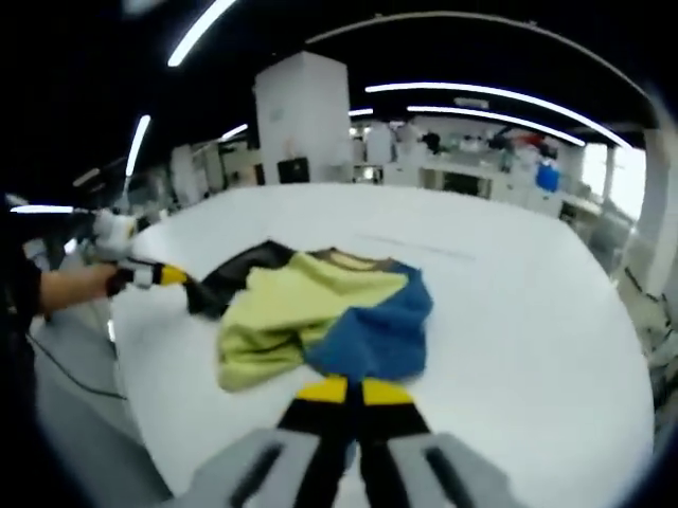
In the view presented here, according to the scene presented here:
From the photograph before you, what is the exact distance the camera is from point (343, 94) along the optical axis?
2616mm

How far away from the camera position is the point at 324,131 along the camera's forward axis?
2.582m

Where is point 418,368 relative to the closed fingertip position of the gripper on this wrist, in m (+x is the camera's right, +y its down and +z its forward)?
(0.059, 0.040, 0.077)

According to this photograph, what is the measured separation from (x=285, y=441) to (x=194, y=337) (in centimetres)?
31.0

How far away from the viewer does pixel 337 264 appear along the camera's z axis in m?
0.412

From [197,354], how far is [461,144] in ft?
21.599

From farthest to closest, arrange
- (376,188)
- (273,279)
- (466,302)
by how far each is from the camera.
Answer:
(376,188), (273,279), (466,302)

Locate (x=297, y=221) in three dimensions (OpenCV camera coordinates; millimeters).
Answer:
(-163, -168, 667)

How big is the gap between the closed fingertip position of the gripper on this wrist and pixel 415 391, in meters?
0.110

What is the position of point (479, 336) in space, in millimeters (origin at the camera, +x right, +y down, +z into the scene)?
(168, 79, 246)

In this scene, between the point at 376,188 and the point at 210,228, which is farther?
the point at 376,188

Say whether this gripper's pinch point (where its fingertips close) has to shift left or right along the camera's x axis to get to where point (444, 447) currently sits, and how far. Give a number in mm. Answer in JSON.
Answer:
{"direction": "right", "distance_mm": 19}

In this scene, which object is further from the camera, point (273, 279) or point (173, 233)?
point (173, 233)

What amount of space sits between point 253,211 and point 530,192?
2345 mm

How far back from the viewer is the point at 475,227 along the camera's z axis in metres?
0.553

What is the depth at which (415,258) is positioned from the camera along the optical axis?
1.389ft

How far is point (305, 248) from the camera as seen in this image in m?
0.496

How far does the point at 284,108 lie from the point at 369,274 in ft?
10.395

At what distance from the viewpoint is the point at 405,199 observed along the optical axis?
81.7 centimetres

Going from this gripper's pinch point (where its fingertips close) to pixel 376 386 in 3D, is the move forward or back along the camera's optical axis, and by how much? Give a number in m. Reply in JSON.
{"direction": "back", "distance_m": 0.027}

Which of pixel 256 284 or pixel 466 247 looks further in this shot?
pixel 466 247

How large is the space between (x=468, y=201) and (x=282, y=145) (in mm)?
2769

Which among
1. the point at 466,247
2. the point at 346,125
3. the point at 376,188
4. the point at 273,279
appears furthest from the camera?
the point at 346,125

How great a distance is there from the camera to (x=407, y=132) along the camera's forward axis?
3.723m

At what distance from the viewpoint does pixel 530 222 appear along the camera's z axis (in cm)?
59.7

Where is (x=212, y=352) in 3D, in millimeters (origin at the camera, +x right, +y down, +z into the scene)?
(-187, 106, 249)

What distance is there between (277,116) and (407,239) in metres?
3.102
